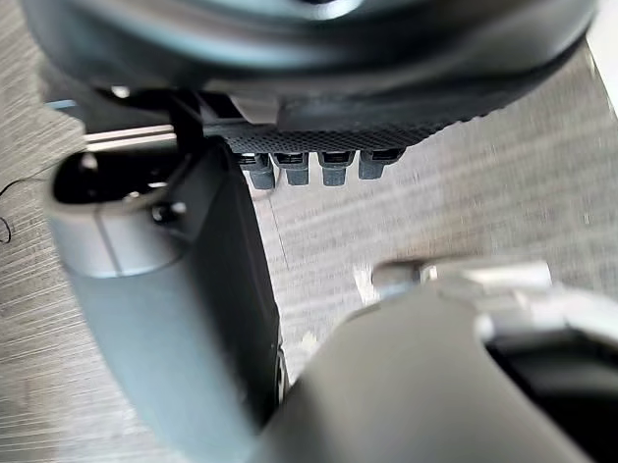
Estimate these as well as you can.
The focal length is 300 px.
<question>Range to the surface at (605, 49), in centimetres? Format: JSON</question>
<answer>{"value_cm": 48.1}</answer>
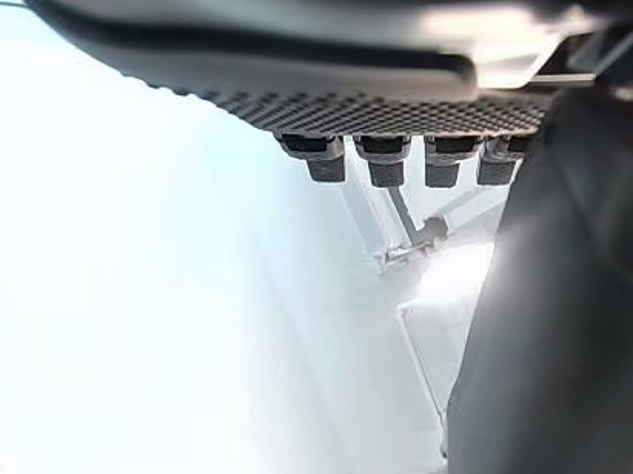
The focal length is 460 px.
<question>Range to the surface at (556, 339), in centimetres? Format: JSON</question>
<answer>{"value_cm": 4.4}</answer>
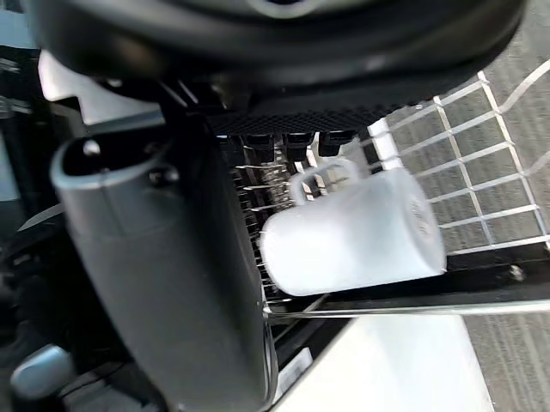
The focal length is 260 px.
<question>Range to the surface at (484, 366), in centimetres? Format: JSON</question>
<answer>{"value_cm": 58.2}</answer>
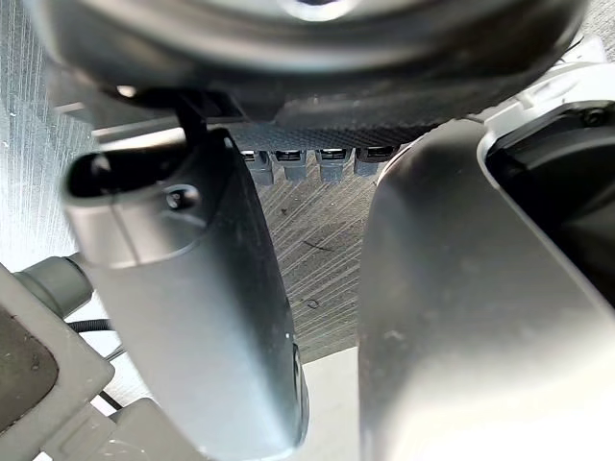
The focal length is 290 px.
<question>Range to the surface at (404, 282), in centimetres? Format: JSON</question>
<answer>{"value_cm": 7.7}</answer>
